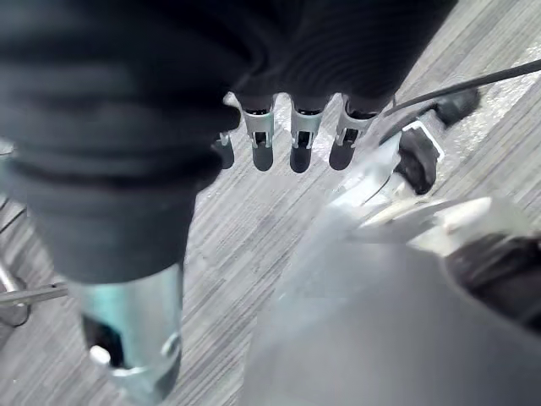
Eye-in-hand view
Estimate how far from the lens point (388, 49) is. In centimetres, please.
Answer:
about 6.6cm
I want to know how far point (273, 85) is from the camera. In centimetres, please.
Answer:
about 8.6cm
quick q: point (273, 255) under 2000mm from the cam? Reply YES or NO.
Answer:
YES
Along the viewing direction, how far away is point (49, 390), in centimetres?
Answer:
about 74.7cm
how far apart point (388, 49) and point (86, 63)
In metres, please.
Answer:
about 0.068m
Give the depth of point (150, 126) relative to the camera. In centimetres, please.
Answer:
about 4.7cm
